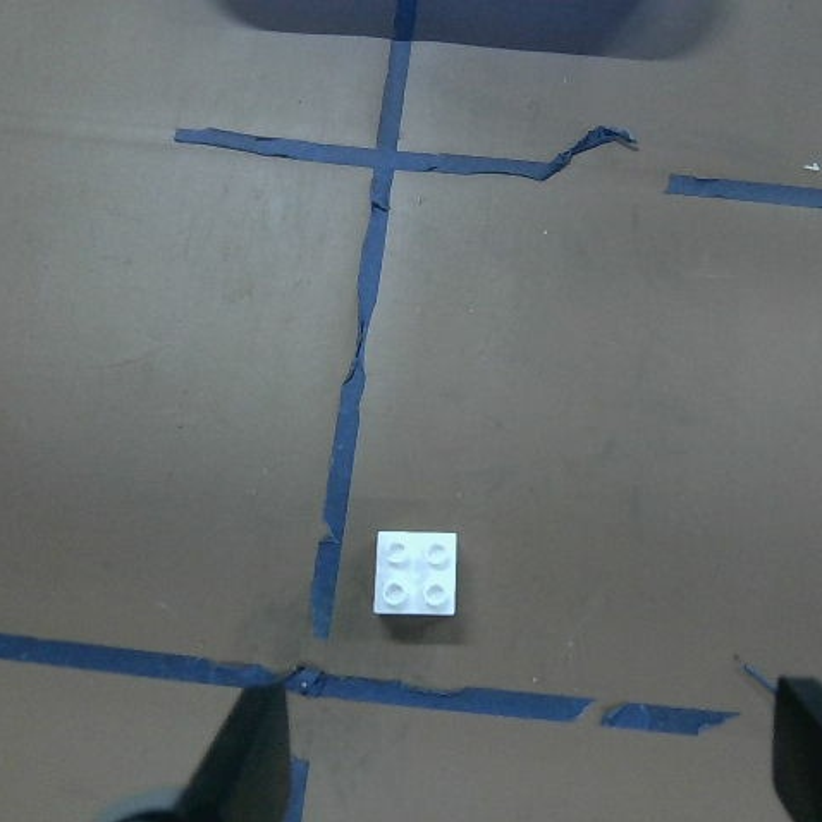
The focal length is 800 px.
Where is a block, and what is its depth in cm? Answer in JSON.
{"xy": [417, 563], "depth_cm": 31.4}
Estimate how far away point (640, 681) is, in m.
0.323
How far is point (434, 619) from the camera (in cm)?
32.8
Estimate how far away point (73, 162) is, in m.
0.380
